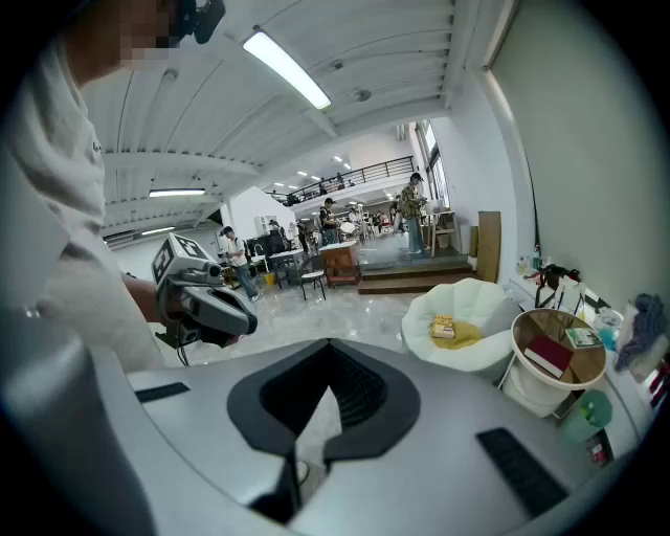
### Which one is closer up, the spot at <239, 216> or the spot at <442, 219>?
spot at <442, 219>

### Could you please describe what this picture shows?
A fisheye view over a grey gripper shows a large white indoor space where several people are standing, with a person holding a similar device on the left and a padded chair and a small round table on the right.

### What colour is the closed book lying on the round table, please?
Dark red

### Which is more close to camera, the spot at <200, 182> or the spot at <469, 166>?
spot at <469, 166>

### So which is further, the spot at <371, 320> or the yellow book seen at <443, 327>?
spot at <371, 320>

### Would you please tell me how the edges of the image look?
The corners are dark and the view is curved, as with a fisheye lens.

